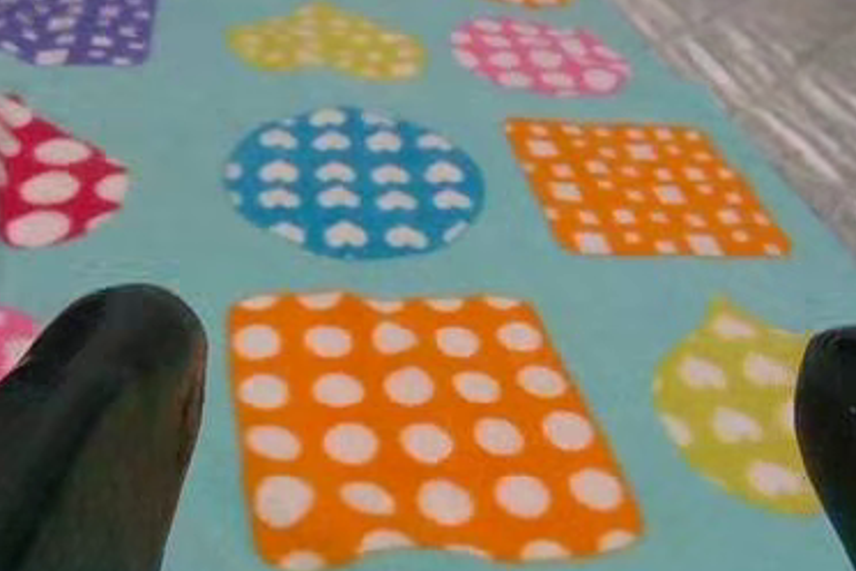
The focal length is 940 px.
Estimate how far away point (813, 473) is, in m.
0.102
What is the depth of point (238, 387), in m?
0.351
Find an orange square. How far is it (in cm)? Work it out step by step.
Pixel: (403, 424)
Edge pixels: (240, 437), (589, 418)
Size in pixels = √((589 - 240)² + (437 - 418)²) = 350 px
True size ≈ 13.4 cm
Distance = focal length × true size / size in pixels = 940 × 13.4 / 350 = 36.0 cm
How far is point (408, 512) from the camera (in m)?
0.318
